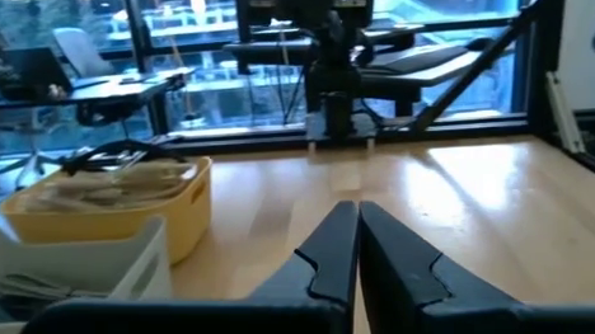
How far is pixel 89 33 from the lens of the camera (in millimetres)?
3462

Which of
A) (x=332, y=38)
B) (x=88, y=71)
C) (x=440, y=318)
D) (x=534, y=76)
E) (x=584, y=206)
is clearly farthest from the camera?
(x=88, y=71)

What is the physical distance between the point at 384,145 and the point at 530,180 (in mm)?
263

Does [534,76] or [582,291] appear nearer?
[582,291]

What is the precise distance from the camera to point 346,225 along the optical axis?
89 mm

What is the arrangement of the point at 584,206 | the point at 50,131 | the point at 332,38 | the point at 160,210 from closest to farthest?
the point at 160,210 → the point at 584,206 → the point at 332,38 → the point at 50,131

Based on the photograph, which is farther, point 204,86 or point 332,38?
point 204,86

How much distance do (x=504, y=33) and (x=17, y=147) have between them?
4.003 metres

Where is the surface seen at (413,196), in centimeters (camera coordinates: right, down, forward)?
(15.8, 3.9, 55.5)

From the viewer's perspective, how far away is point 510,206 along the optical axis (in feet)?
1.649

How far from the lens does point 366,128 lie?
75.9cm

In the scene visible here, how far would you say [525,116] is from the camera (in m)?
0.753

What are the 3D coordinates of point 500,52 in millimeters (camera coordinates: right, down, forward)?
(351, -198, 687)

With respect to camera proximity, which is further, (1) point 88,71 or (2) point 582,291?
(1) point 88,71

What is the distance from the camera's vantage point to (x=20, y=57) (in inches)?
86.07

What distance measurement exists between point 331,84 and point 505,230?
0.380m

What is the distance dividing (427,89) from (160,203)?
30.65 inches

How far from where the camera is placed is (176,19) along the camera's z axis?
3.391 meters

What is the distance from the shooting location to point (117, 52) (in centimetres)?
350.8

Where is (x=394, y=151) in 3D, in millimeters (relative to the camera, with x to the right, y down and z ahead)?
(173, -27, 723)

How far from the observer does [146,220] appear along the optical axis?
39.7cm

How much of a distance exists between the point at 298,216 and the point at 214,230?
10.6cm

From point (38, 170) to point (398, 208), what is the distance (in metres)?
3.548
